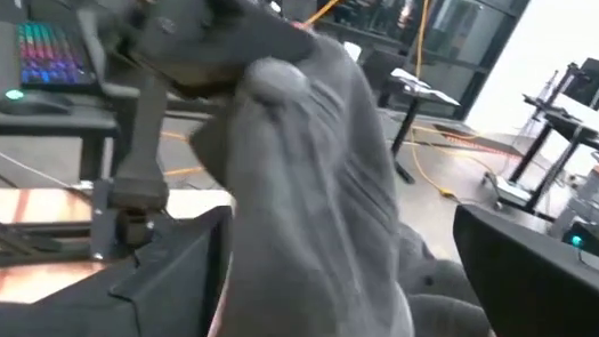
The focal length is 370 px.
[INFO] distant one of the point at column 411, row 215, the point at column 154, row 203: the point at column 411, row 215
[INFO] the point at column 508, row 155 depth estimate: 4.57 m
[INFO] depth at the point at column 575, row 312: 0.06 m
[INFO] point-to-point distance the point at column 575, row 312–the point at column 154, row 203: 0.59 m
